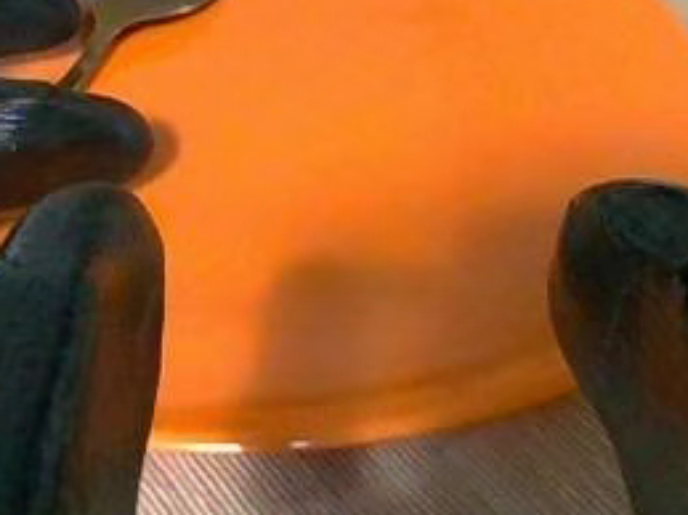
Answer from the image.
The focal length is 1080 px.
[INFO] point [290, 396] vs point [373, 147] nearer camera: point [290, 396]
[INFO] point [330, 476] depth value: 179 mm
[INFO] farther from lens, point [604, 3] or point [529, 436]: point [604, 3]
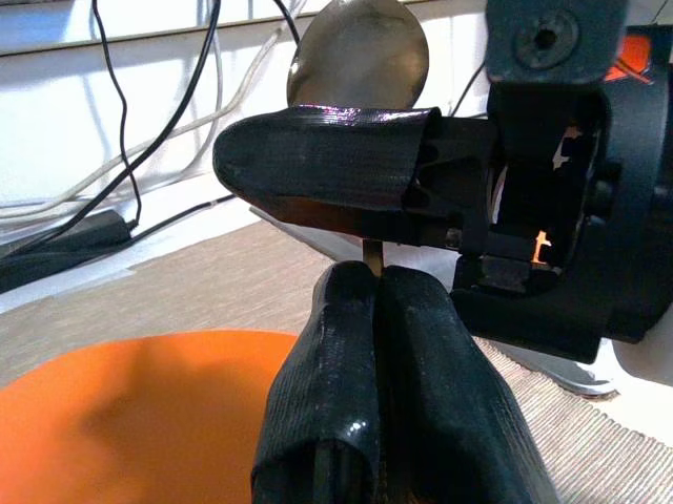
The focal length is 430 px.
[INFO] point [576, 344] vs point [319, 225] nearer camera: point [576, 344]
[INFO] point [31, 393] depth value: 244 mm
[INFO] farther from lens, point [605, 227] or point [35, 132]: point [35, 132]
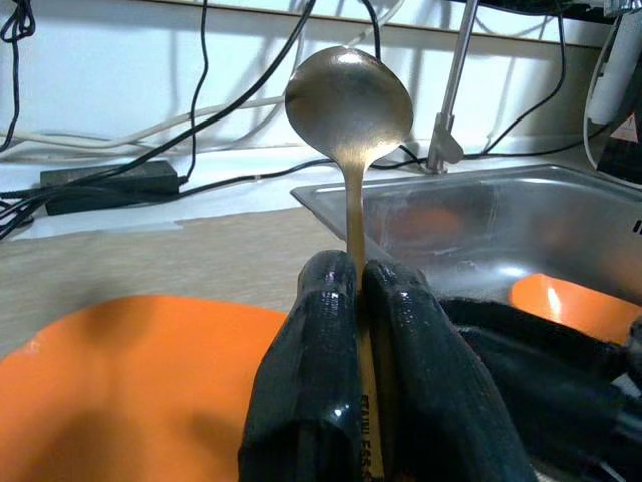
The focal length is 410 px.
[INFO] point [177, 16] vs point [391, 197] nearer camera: point [177, 16]
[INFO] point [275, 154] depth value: 561 mm
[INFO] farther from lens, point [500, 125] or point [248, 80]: point [500, 125]
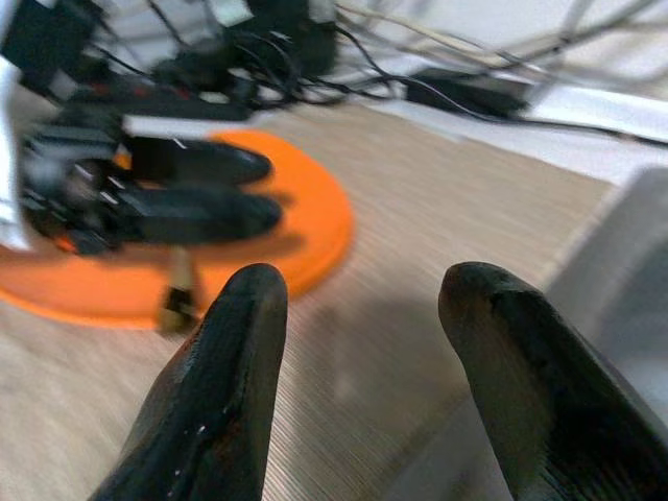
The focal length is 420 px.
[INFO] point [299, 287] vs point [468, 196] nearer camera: point [299, 287]
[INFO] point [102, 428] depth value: 168 mm
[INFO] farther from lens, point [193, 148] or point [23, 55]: point [193, 148]
